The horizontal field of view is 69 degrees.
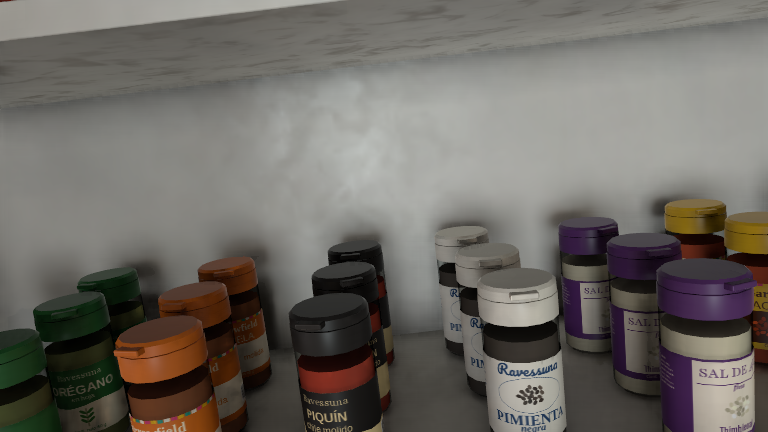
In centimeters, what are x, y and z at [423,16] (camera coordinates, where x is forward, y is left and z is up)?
(30.1, -2.1, 10.7)

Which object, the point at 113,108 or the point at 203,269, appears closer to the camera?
the point at 203,269

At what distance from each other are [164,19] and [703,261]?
0.31 m

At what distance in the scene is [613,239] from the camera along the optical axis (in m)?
0.40

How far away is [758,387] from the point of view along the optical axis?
0.39m

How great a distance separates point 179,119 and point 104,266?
0.16 metres

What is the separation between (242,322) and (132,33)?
0.27 meters

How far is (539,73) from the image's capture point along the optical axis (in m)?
0.52

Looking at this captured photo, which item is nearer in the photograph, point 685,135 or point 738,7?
point 738,7

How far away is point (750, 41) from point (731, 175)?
0.12 metres

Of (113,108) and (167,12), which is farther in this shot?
(113,108)

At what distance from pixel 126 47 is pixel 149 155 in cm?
25.3

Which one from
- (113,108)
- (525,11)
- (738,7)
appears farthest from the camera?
(113,108)

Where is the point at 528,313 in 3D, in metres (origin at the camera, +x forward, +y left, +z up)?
(0.317, -0.082, -0.055)

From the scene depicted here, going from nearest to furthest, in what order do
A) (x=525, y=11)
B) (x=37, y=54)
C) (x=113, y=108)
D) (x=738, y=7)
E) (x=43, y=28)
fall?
(x=43, y=28) → (x=37, y=54) → (x=525, y=11) → (x=738, y=7) → (x=113, y=108)

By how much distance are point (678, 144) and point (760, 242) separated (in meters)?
0.16

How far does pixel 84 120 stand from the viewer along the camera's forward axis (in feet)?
1.70

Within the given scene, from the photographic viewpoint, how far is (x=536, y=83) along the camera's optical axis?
520mm

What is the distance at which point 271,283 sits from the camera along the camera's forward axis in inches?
21.51

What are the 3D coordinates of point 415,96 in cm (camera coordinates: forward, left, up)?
(52.0, -2.9, 11.1)

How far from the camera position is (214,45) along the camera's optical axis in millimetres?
314

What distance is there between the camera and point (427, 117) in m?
0.52

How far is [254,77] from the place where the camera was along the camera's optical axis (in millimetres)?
506
